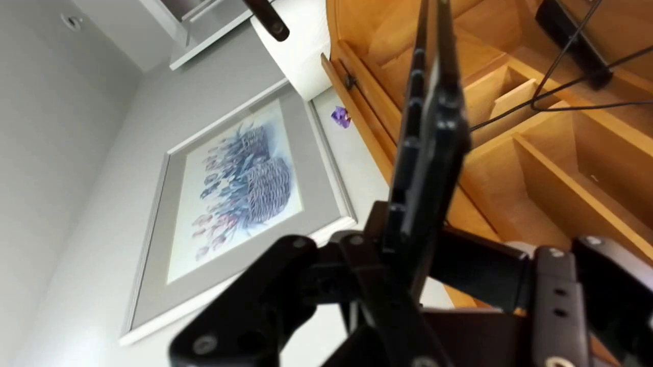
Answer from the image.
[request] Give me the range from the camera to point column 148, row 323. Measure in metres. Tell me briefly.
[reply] From the viewpoint of this photo, point column 148, row 323 is 0.925 metres away.
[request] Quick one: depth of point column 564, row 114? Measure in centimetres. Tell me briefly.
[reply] Seen from the camera, point column 564, row 114 lies at a depth of 51.1 centimetres.
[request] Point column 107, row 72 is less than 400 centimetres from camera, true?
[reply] yes
